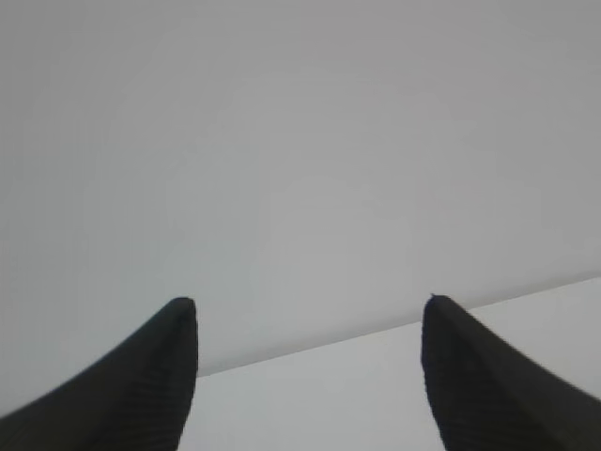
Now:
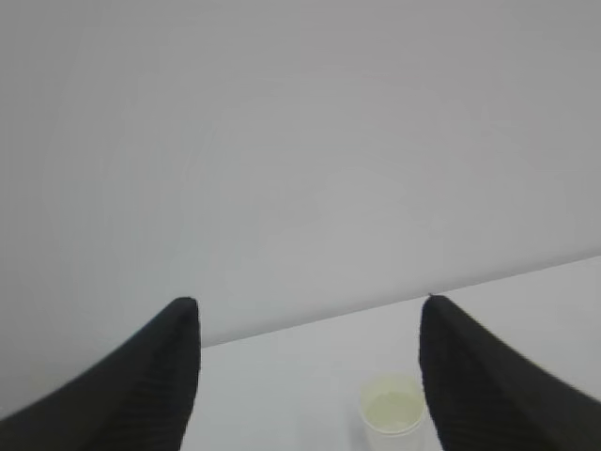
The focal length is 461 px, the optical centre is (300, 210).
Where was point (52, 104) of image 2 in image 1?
out of view
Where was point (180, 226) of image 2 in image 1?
[78, 241]
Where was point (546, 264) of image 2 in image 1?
[526, 292]
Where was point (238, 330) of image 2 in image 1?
hidden
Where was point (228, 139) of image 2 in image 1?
[143, 126]
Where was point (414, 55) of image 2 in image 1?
[384, 31]
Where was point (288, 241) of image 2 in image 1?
[224, 262]
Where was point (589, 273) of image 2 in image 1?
[577, 303]
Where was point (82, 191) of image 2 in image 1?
out of view
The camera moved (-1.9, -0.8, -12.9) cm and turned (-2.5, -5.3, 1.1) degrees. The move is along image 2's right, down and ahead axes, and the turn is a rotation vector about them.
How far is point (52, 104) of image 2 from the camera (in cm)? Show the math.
In image 1: out of view, so can't triangulate
Estimated depth ≈ 53.2 cm
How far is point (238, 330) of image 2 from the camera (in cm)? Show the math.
In image 1: hidden, so can't triangulate
Estimated depth ≈ 71.9 cm
